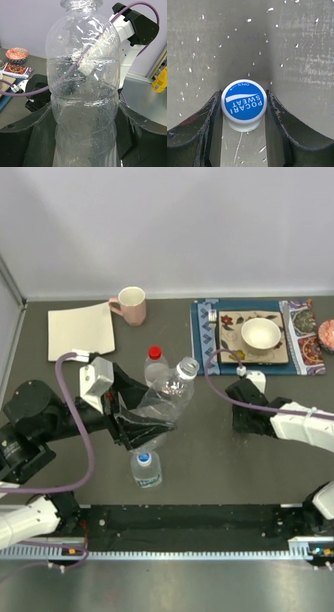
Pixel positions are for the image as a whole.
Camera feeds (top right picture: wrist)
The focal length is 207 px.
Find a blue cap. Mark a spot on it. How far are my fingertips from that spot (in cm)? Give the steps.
Where the fingertips would meet: at (245, 96), depth ≈ 14.9 cm
Blue cap: at (244, 104), depth ≈ 11.9 cm
Forward = object depth - fingertip depth = 11.9 - 14.9 = -3.0 cm
Right of the fingertips ≈ 0.0 cm
Down from the fingertips ≈ 0.1 cm
Straight-line distance = √(forward² + right² + down²) = √((-3.0)² + 0.0² + 0.1²) = 3.0 cm
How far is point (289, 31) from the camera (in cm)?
13.7
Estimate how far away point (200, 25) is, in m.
0.14
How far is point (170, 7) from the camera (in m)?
0.14
